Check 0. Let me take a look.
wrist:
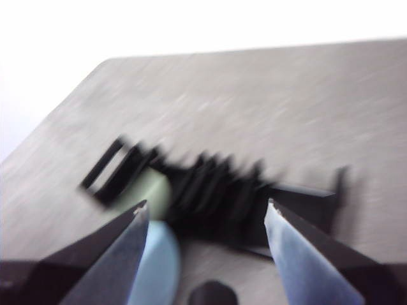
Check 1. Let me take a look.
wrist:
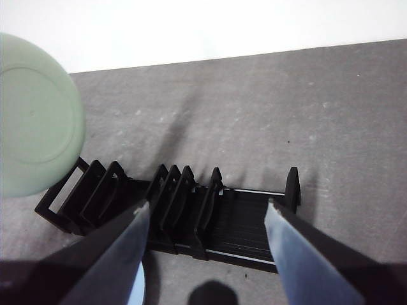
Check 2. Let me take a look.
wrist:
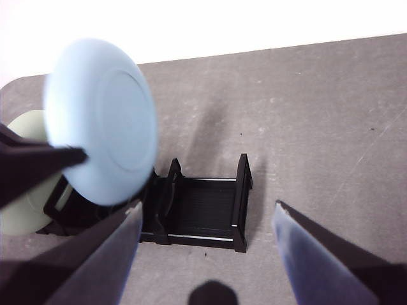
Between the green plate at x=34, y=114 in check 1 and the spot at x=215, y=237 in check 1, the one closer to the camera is the green plate at x=34, y=114 in check 1.
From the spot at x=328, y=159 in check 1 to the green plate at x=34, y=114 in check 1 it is 41.9 centimeters.
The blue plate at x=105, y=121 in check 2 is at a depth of 28.0 centimeters.
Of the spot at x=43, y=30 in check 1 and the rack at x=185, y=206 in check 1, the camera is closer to the rack at x=185, y=206 in check 1.
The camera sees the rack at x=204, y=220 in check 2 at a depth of 44.8 centimeters.
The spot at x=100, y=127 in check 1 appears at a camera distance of 71.1 centimeters.
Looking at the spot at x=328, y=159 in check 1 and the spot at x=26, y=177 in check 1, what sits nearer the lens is the spot at x=26, y=177 in check 1.
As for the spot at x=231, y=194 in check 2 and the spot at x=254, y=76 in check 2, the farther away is the spot at x=254, y=76 in check 2.
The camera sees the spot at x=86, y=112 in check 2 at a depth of 25.8 centimeters.
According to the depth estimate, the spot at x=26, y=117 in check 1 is 34.4 centimeters from the camera.
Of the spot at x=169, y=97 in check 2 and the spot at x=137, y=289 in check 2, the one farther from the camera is the spot at x=169, y=97 in check 2.
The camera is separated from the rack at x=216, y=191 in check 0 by 42.7 centimeters.
